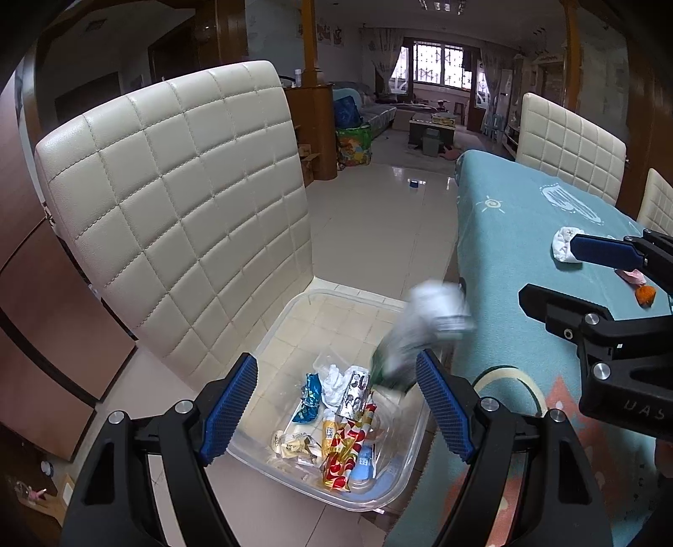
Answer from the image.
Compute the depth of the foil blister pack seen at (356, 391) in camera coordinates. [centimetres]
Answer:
39.3 centimetres
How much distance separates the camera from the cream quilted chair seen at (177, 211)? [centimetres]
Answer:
25.7 centimetres
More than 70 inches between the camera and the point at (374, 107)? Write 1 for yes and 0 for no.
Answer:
1
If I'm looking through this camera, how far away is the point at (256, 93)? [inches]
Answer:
11.6 inches
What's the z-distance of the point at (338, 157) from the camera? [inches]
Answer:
90.0 inches
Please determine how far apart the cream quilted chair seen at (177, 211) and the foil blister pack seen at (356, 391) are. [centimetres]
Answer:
36.8 centimetres
